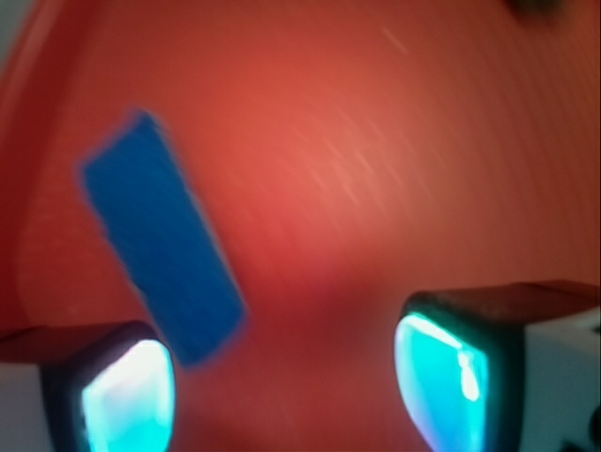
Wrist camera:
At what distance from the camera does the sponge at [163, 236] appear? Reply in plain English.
It's roughly 11 cm from the lens.
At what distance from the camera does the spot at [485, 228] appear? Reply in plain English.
It's roughly 11 cm from the lens.
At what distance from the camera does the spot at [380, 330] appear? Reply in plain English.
It's roughly 11 cm from the lens.
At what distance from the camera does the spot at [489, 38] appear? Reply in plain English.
It's roughly 11 cm from the lens.
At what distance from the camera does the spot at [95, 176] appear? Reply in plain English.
It's roughly 11 cm from the lens.
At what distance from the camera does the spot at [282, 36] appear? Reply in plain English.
It's roughly 11 cm from the lens.
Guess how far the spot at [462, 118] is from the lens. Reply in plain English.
Roughly 11 cm.
